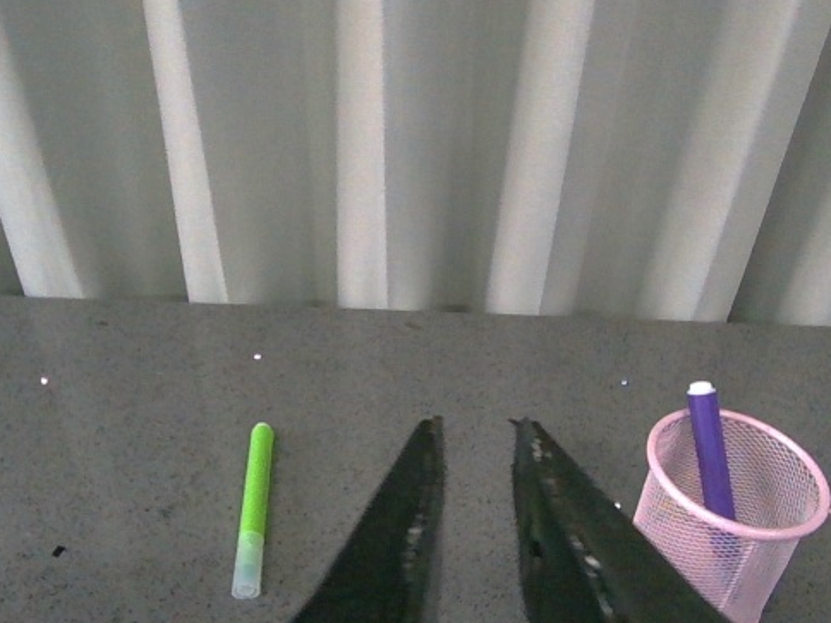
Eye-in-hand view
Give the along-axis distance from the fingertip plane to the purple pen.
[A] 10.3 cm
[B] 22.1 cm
[B] 22.1 cm
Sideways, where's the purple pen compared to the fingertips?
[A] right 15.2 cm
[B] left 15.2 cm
[A] right 15.2 cm
